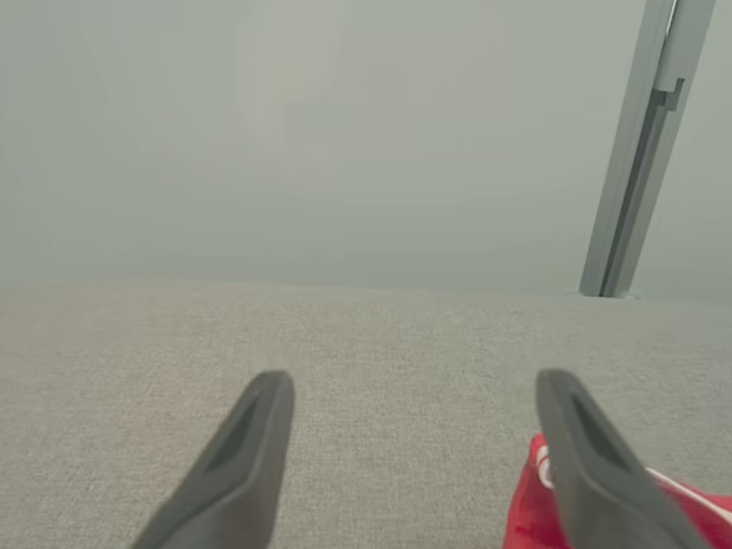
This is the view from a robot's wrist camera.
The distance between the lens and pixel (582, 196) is 0.681 m.
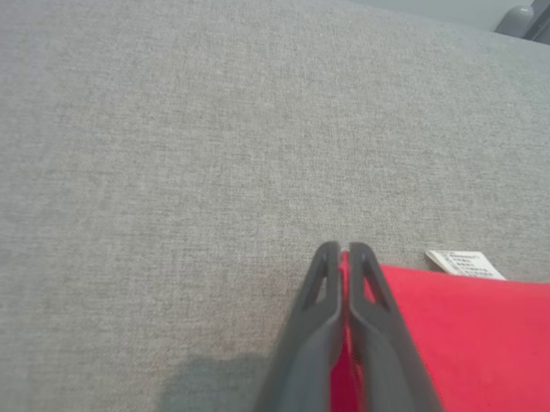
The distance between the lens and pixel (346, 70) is 0.190 m.
